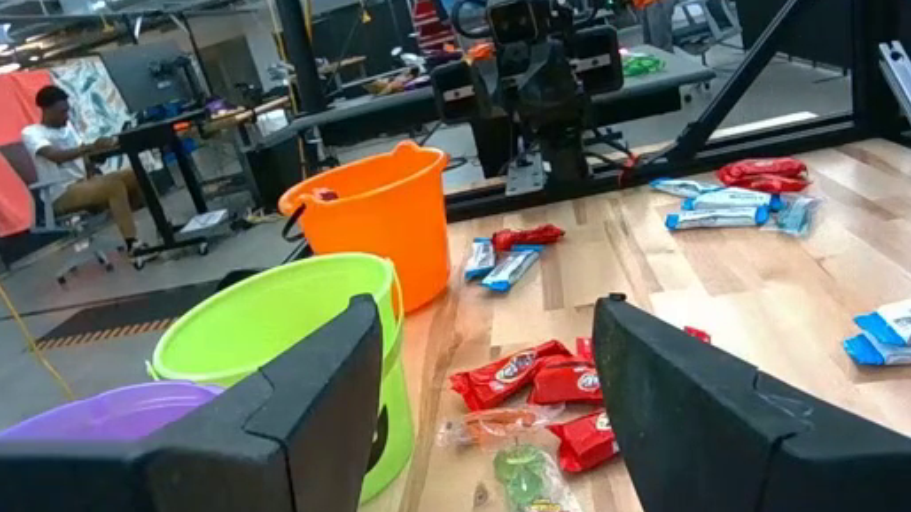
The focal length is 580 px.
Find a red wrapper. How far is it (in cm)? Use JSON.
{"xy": [587, 447], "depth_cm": 31.4}
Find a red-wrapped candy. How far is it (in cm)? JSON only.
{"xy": [564, 378], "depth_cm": 37.1}
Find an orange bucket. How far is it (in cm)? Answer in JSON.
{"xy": [383, 218], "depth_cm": 49.4}
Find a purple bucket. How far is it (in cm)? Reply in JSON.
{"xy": [126, 411], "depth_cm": 25.0}
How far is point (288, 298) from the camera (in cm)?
41.6
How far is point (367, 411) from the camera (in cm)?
9.1
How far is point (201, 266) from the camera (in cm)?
397.0
